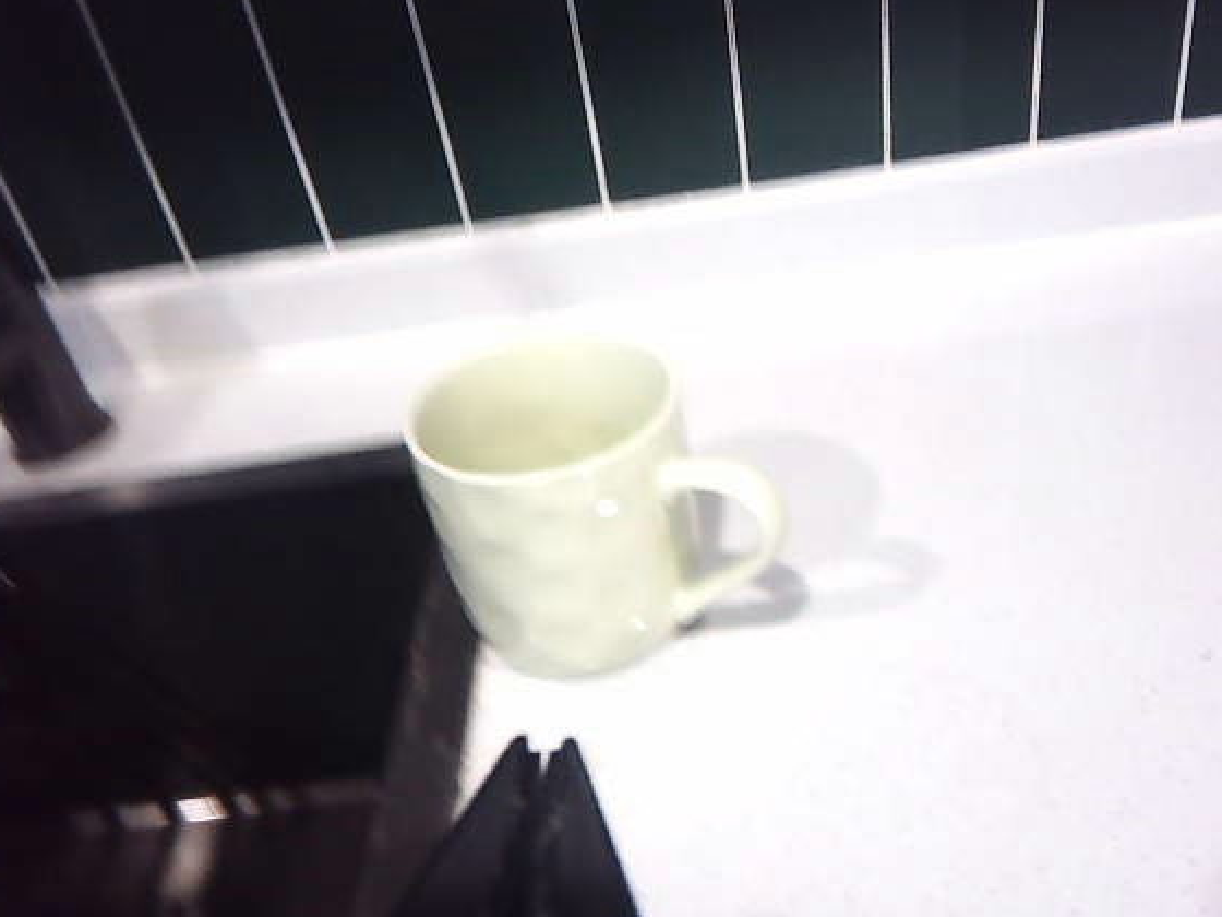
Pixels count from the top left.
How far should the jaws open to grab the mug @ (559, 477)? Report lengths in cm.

approx. 9.1 centimetres

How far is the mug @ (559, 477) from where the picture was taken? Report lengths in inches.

approx. 11.1 inches

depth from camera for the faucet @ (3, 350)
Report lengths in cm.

approx. 46.3 centimetres

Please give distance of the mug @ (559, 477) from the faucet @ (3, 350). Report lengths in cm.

approx. 33.2 centimetres

